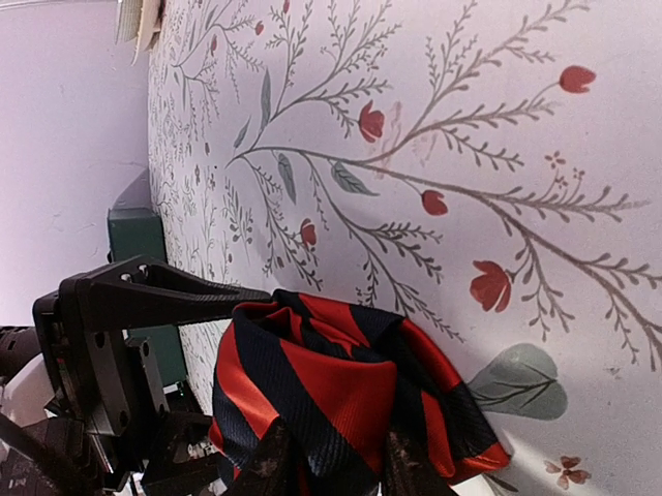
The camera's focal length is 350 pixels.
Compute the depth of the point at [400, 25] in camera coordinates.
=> The depth is 8.0 cm.
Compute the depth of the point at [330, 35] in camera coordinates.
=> The depth is 10.4 cm.
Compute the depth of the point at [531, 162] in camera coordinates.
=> The depth is 6.1 cm.
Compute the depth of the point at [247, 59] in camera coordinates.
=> The depth is 16.0 cm.
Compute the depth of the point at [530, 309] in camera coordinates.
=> The depth is 6.5 cm.
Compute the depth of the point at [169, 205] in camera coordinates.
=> The depth is 41.1 cm.
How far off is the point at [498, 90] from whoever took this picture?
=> Somewhere near 6.3 cm.
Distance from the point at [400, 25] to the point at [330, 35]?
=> It comes to 3.3 cm.
